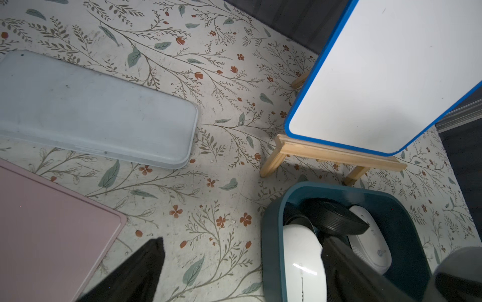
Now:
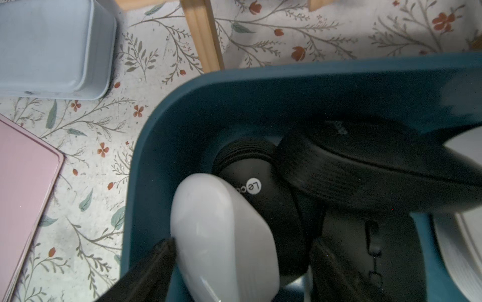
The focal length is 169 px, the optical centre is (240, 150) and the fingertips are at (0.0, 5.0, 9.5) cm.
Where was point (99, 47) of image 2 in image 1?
[193, 136]
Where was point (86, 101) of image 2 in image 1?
[160, 168]
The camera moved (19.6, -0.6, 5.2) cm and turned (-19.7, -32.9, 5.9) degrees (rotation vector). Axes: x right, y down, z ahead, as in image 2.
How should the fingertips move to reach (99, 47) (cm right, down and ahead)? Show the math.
Same point in image 1: (193, 136)
Lens distortion: small
Without the rotation = (193, 136) rotated by (19.7, 32.9, -5.9) degrees = (289, 71)
Parallax in x = 289 − 99 = 190 px
Pixels from centre = 289 − 240 = 49 px
Depth = (focal length × move right − pixels from centre × move ahead) / parallax = (169 × 19.6 − 49 × 5.2) / 190 = (3312.4 − 254.8) / 190 = 3057.6 / 190 = 16.1 cm
Right of the camera ≈ -13.5 cm
Down from the camera ≈ -9.2 cm
From the fingertips = (right, down, depth) − fingertips = (-13.5, -9.2, 16.1) − (0.0, 5.0, 9.5) = (-13.5, -14.2, 6.6) cm
Would the fingertips close on that exact spot? no
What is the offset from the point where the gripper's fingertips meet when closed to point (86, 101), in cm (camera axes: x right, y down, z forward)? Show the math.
Same point in image 1: (160, 168)
Lens distortion: small
Without the rotation = (160, 168) rotated by (19.7, 32.9, -5.9) degrees = (262, 111)
Parallax in x = 262 − 86 = 176 px
Pixels from centre = 262 − 240 = 22 px
Depth = (focal length × move right − pixels from centre × move ahead) / parallax = (169 × 19.6 − 22 × 5.2) / 176 = (3312.4 − 114.4) / 176 = 3198 / 176 = 18.2 cm
Right of the camera ≈ -16.6 cm
Down from the camera ≈ -5.0 cm
From the fingertips = (right, down, depth) − fingertips = (-16.6, -5.0, 18.2) − (0.0, 5.0, 9.5) = (-16.6, -10.0, 8.7) cm
Would the fingertips close on that exact spot? no
